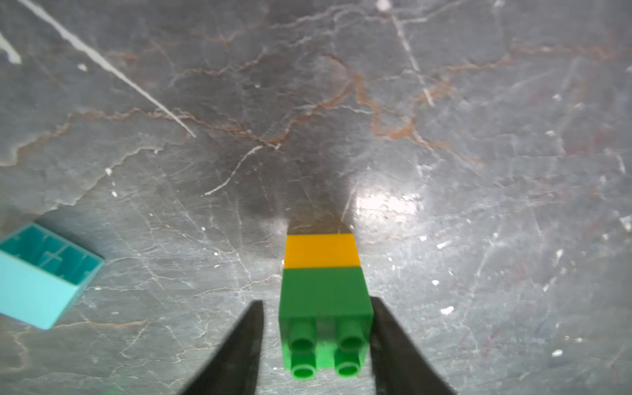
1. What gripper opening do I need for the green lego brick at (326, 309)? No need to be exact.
Approximately 0.03 metres.
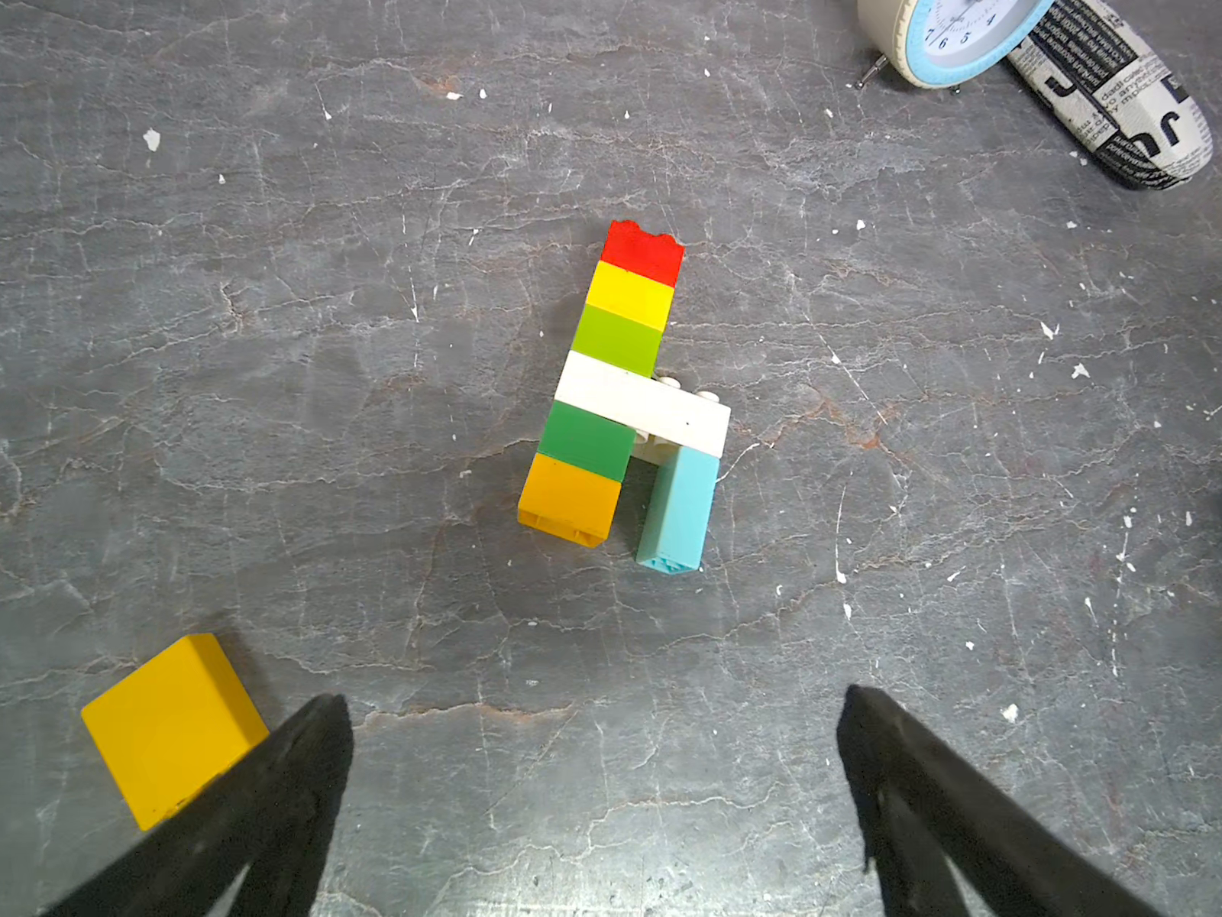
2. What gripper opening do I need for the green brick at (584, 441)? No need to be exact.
Approximately 0.02 metres.
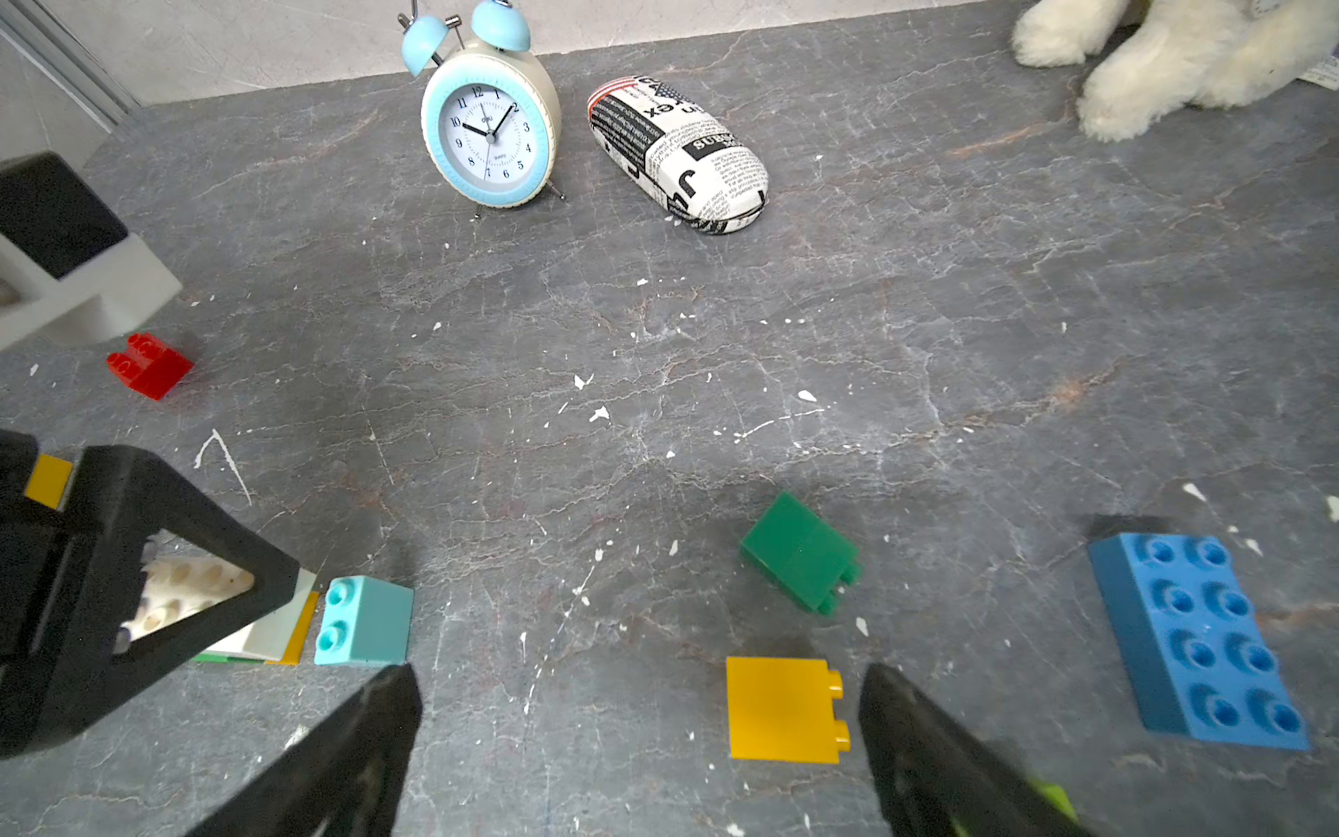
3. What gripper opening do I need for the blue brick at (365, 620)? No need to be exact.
Approximately 0.04 metres.
